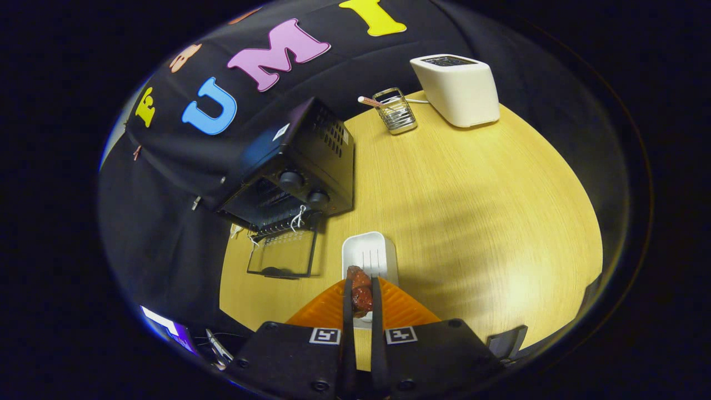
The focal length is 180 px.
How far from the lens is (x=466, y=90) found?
195mm

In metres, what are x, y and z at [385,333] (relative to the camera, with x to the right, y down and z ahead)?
(0.011, 0.065, 0.062)

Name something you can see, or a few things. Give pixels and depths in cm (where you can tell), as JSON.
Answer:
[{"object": "white pop-up toaster", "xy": [458, 89], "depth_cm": 20.0}, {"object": "small wire holder", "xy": [395, 111]}, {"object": "wooden table", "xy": [472, 211], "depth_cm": 22.7}, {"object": "small white tray", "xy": [369, 252], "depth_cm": 26.0}, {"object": "orange ridged mat", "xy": [400, 308], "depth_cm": 8.8}, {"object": "black toaster oven", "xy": [289, 173], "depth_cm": 24.0}]

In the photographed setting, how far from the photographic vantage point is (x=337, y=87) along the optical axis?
532 mm

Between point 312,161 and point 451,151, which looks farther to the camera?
point 451,151

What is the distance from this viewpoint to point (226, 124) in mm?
575

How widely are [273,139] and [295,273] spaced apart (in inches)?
11.24

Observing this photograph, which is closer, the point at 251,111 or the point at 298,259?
the point at 298,259

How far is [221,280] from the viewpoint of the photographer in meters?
0.568

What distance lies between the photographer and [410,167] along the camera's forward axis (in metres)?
0.335

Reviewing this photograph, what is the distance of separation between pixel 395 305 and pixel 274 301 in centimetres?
38.1

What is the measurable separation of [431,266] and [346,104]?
68.2cm

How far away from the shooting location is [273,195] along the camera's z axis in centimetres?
46.6

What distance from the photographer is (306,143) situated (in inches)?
9.98

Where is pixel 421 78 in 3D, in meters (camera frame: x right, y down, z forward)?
(0.139, -0.336, 0.292)

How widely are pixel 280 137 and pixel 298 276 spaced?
276mm

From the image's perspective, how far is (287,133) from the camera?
238 millimetres

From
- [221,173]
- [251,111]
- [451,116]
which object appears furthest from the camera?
[221,173]
